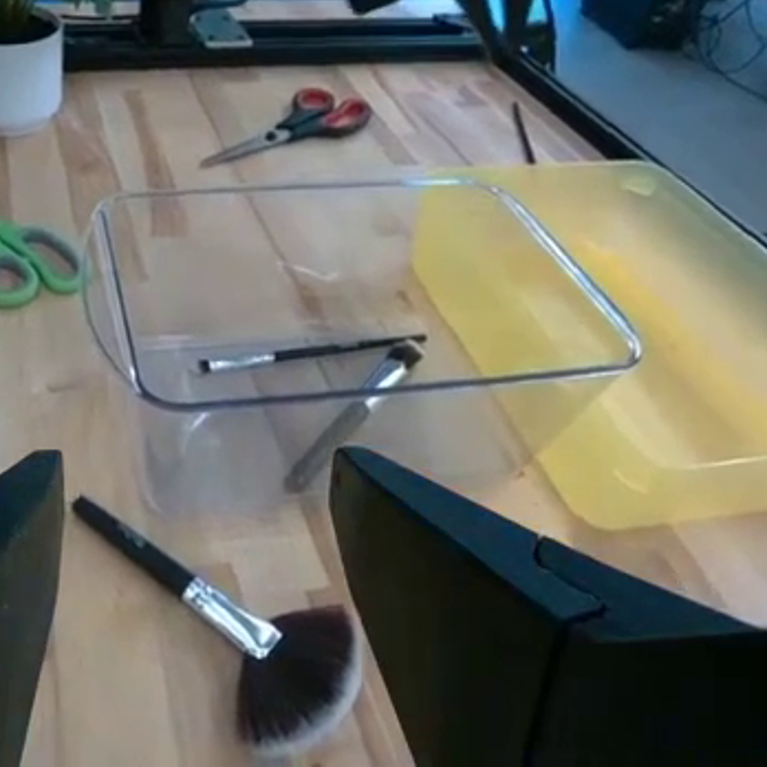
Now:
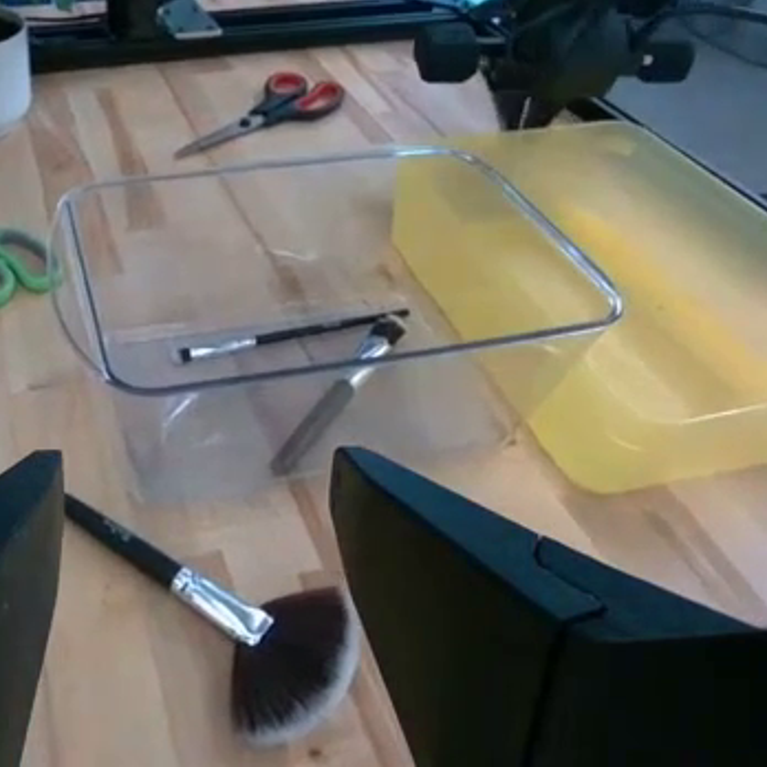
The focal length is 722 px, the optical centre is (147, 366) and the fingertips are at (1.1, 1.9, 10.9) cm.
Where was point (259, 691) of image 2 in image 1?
[265, 704]
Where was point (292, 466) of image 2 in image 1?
[304, 484]
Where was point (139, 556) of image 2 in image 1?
[153, 564]
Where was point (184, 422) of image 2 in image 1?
[202, 434]
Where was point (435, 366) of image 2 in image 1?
[450, 397]
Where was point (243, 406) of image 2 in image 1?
[260, 422]
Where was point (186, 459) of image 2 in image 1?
[202, 471]
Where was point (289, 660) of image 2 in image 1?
[296, 674]
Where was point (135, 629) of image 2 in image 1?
[145, 635]
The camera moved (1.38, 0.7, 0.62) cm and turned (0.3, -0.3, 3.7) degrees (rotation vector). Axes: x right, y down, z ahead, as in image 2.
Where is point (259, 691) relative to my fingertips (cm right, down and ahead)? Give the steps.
Same point in image 1: (265, 704)
Lens distortion: small
Corrected for the turn = (265, 704) rotated by (-0.3, 0.3, -3.7) degrees = (291, 700)
Parallax in x = 291 - 259 = 32 px
Pixels from centre = 291 - 147 = 144 px
Depth = (focal length * move right - pixels from centre * move ahead) / parallax = (722 * 1.38 - 144 * 0.62) / 32 = (996.36 - 89.28) / 32 = 907.08 / 32 = 28.3 cm
Right of the camera: about 4.4 cm
Down from the camera: about 12.9 cm
From the fingertips = (right, down, depth) - fingertips = (4.4, 12.9, 28.3) - (1.1, 1.9, 10.9) = (3.3, 11.0, 17.4) cm
Between the fingers? no
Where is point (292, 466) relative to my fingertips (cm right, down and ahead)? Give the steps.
Same point in image 1: (304, 484)
Lens distortion: small
Corrected for the turn = (304, 484) rotated by (-0.3, 0.3, -3.7) degrees = (316, 477)
Parallax in x = 316 - 292 = 24 px
Pixels from centre = 316 - 147 = 169 px
Depth = (focal length * move right - pixels from centre * move ahead) / parallax = (722 * 1.38 - 169 * 0.62) / 24 = (996.36 - 104.78) / 24 = 891.58 / 24 = 37.1 cm
Right of the camera = (x - centre x) * depth / focal length = (292 - 147) * 37.1 / 722 = 7.5 cm
Down from the camera = (y - centre y) * depth / focal length = (466 - 366) * 37.1 / 722 = 5.1 cm
From the fingertips = (right, down, depth) - fingertips = (7.5, 5.1, 37.1) - (1.1, 1.9, 10.9) = (6.4, 3.2, 26.2) cm
Between the fingers? no
